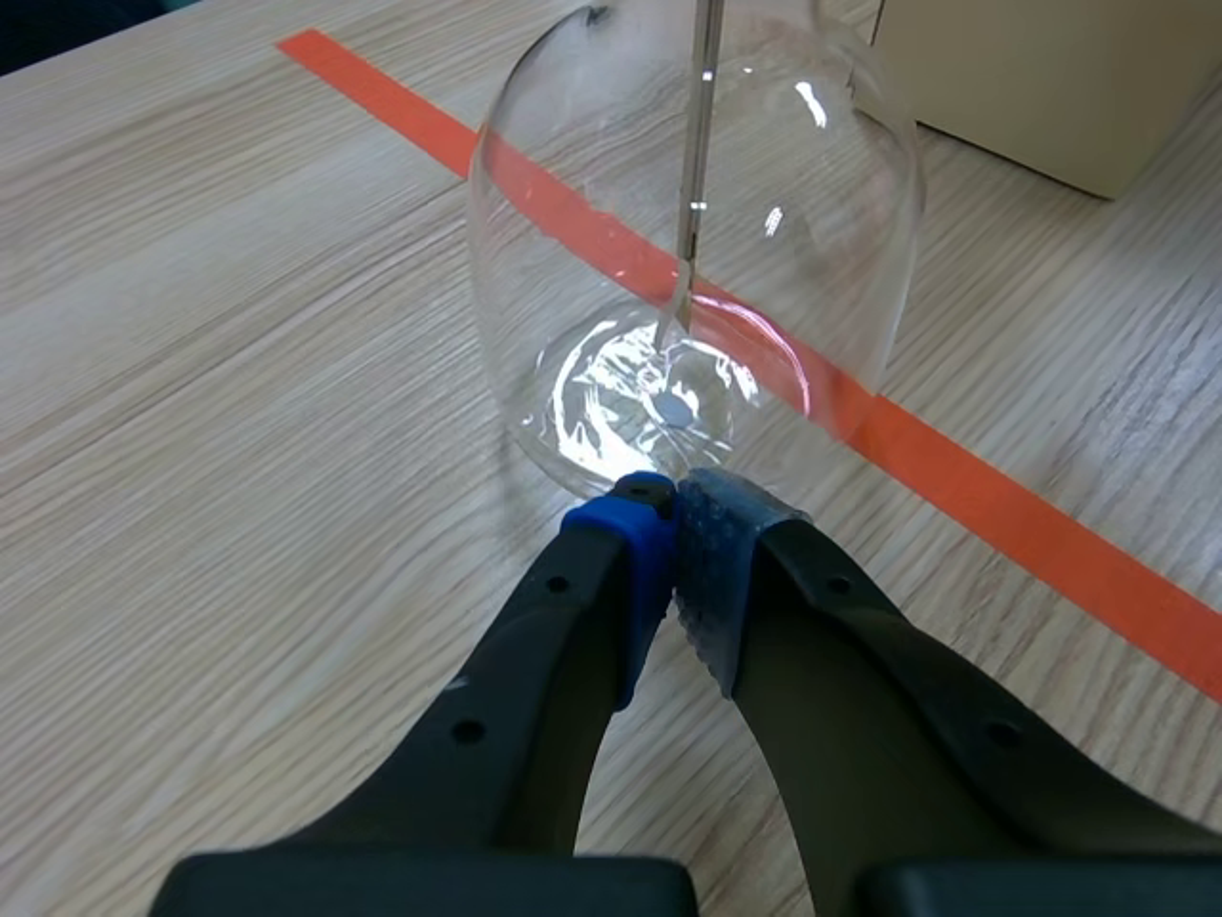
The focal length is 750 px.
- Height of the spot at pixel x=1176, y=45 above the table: 46 millimetres
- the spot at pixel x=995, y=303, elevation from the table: 0 millimetres
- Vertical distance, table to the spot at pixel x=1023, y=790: 80 millimetres
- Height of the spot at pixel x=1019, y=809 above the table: 82 millimetres
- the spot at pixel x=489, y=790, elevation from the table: 81 millimetres
